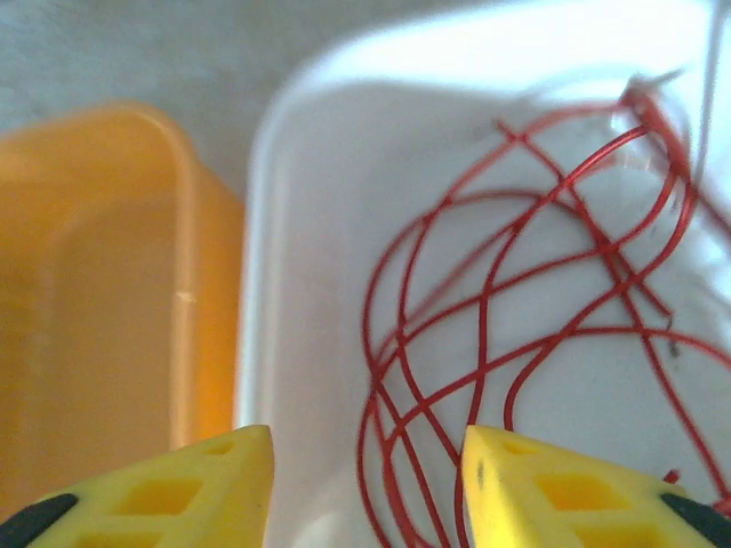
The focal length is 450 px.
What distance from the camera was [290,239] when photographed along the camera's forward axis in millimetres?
166

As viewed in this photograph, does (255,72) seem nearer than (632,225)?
No

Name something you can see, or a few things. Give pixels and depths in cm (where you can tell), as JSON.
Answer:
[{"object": "white bin", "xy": [308, 183], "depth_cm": 17.6}, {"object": "red cable", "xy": [491, 297]}]

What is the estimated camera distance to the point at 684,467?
0.515 ft

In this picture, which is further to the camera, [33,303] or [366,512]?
[33,303]

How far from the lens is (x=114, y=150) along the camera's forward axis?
0.21m

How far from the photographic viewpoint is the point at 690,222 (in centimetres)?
16.6

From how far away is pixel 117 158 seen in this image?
0.699 feet

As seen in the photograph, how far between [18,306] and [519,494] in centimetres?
28.1

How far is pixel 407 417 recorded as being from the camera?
0.615 ft

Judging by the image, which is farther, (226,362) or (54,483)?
(54,483)

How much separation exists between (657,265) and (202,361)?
0.17 m

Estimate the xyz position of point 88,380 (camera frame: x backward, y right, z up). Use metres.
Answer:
(-0.238, -0.148, -0.055)

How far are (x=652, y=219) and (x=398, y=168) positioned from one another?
0.347 feet

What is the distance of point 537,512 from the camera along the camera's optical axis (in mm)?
60

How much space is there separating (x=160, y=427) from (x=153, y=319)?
55mm

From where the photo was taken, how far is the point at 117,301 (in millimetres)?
243

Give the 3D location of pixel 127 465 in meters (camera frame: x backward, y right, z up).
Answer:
(-0.221, -0.118, -0.092)
